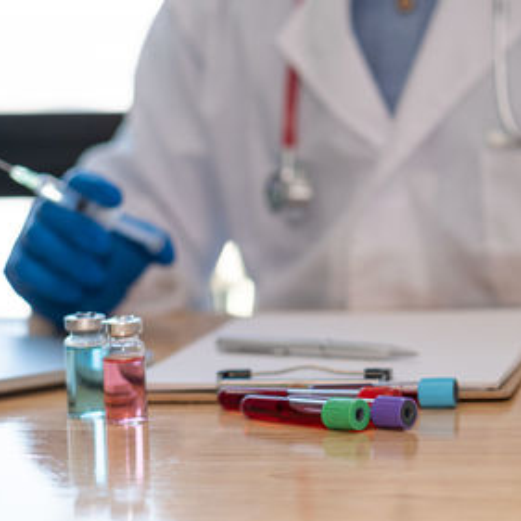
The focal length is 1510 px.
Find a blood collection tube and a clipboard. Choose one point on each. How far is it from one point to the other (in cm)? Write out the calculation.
Blood collection tube: pixel (406, 388), depth ≈ 76.8 cm
Clipboard: pixel (429, 334), depth ≈ 93.6 cm
Offset in the image plane ≈ 2.1 cm
Depth offset = 93.6 − 76.8 = 16.8 cm
Straight-line distance = √(offset in the image plane² + depth offset²) = √(2.1² + 16.8²) = 16.9 cm
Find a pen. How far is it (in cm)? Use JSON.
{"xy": [312, 347], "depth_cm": 85.4}
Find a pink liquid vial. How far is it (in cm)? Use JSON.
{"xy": [125, 371], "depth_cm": 73.9}
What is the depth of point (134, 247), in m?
1.10
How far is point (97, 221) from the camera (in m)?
1.05
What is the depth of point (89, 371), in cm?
76.1
